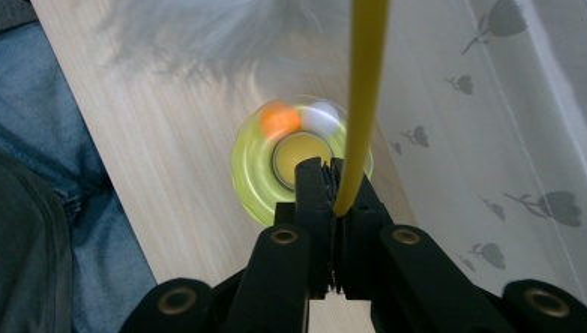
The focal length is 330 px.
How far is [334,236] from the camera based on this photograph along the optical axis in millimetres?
88

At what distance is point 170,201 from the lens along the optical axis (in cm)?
32.1

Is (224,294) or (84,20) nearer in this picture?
(224,294)

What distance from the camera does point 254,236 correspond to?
12.85 inches

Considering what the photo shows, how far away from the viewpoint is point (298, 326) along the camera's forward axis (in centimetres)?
5.0

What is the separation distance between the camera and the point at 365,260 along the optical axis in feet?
0.269

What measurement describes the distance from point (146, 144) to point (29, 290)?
0.170 metres

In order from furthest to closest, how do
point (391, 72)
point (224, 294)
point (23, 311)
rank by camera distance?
point (23, 311) > point (391, 72) > point (224, 294)

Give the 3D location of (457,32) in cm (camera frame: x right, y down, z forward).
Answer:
(8.9, -7.3, 17.5)

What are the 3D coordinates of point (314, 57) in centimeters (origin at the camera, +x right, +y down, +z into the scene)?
(2.2, -11.1, 33.3)

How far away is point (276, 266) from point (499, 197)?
0.181m

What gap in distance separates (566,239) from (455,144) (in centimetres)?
8.1

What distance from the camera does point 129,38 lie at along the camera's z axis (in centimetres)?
32.0

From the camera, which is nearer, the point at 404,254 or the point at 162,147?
the point at 404,254

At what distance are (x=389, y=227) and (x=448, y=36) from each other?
151mm

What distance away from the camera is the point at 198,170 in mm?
323

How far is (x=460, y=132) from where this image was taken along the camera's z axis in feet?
0.676

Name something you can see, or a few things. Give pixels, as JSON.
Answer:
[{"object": "thin yellow wand", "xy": [364, 90]}]
